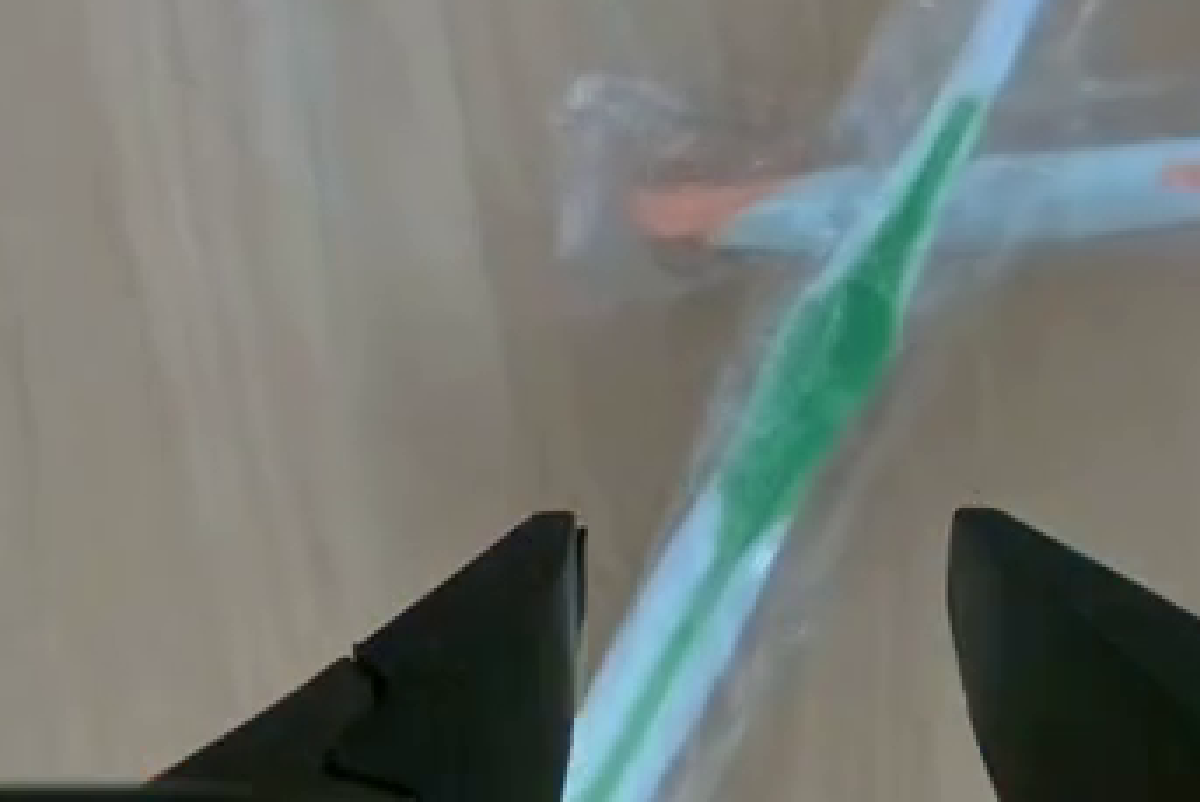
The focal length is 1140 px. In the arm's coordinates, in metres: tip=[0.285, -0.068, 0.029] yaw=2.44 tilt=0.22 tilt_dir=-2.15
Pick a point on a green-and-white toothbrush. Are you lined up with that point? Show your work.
Green-and-white toothbrush: at (837, 358)
Where the gripper would land: (741, 464)
Offset right in the image ≈ 0.012 m
Offset up in the image ≈ 0.014 m
Image right, in the arm's axes = (cos(yaw), sin(yaw)) = (cos(2.44), sin(2.44)) = (-0.764, 0.645)
Image up, in the arm's axes = (-sin(yaw), cos(yaw)) = (-0.645, -0.764)
Move = offset right * image right + offset up * image up = 0.012 * (-0.764, 0.645) + 0.014 * (-0.645, -0.764) = (-0.018, -0.003) m
Goal = tip + move = (0.285, -0.068) + (-0.018, -0.003) = (0.267, -0.071) m
Distance to move = sqrt((-0.018)^2 + (-0.003)^2) = 0.018 m
Lined up (within 0.02 m)? 0.018 < 0.02, so yes
